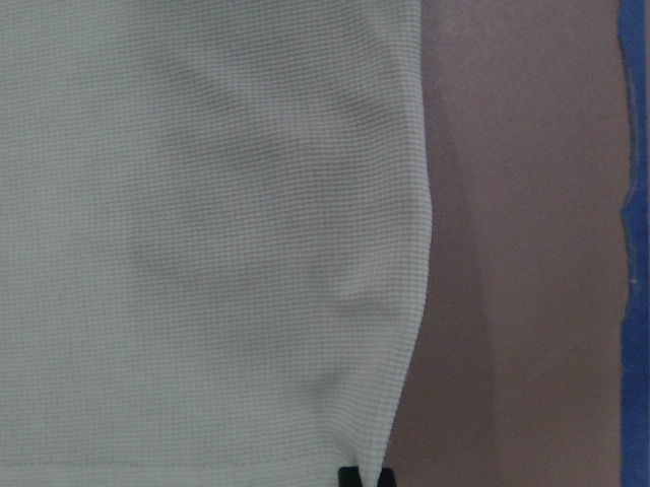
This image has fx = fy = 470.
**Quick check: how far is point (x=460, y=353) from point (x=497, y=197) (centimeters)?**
6.0

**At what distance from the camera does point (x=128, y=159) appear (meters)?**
0.186

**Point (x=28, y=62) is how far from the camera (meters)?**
0.191

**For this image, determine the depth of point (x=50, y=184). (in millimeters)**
189

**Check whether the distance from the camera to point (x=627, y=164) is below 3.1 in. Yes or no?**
no

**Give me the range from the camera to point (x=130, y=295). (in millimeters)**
184

